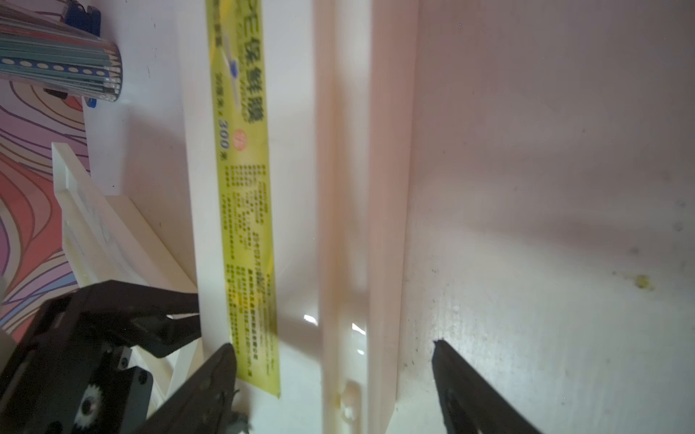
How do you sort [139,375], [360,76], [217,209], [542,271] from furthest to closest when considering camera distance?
[139,375]
[542,271]
[217,209]
[360,76]

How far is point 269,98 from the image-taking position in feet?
0.285

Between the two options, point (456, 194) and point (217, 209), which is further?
point (456, 194)

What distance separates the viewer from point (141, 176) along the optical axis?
14.99 inches

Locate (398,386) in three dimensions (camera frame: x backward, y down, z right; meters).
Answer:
(-0.181, 0.118, 0.045)

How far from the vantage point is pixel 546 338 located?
0.438 ft

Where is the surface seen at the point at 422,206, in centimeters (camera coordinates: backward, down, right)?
(-15.9, -0.6, 5.6)

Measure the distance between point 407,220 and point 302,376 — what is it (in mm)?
106

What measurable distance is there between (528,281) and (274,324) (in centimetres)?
13.7

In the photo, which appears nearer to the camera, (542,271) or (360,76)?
(360,76)

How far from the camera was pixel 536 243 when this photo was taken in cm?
13.2

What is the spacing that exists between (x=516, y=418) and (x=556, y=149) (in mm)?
122

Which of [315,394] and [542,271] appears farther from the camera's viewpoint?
[542,271]

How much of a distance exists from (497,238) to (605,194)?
4.8 centimetres

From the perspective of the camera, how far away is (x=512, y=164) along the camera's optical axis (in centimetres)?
13.3

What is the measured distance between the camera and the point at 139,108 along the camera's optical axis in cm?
36.5

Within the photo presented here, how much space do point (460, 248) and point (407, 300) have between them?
0.163 feet

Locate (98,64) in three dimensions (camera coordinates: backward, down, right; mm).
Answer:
(-355, -208, -350)

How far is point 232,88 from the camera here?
3.73 inches

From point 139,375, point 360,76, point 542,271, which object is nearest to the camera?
point 360,76

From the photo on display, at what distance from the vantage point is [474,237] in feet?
0.478

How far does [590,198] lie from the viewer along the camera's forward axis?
11.9cm

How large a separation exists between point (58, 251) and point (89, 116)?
0.916ft
